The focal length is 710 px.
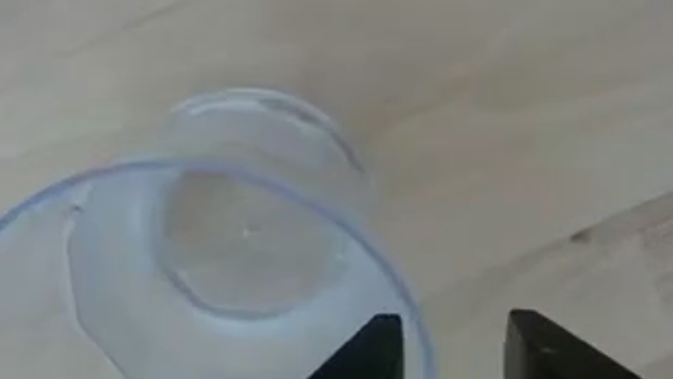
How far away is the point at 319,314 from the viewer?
0.195 metres

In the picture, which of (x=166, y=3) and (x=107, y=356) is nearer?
(x=166, y=3)

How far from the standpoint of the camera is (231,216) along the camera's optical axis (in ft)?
0.611

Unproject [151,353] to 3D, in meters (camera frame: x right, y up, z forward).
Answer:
(-0.052, -0.046, 0.198)

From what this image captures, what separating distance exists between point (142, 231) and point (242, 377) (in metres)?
0.051

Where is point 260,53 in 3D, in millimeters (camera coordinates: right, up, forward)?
(-18, 33, 174)

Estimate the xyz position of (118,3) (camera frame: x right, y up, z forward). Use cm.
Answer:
(-5.1, 4.4, 17.0)

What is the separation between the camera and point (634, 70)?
0.580 ft

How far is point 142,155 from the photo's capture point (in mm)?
181

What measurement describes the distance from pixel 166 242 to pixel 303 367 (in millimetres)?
52

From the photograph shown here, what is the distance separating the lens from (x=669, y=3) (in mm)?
172

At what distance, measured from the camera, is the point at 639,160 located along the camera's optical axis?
184mm

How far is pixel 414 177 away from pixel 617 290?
68 millimetres

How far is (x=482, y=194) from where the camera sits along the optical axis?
186 millimetres

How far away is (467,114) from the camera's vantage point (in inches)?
7.06

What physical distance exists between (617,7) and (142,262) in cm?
13.8

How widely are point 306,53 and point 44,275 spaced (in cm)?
9.1

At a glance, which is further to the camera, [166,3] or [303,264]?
[303,264]

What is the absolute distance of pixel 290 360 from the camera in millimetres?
200
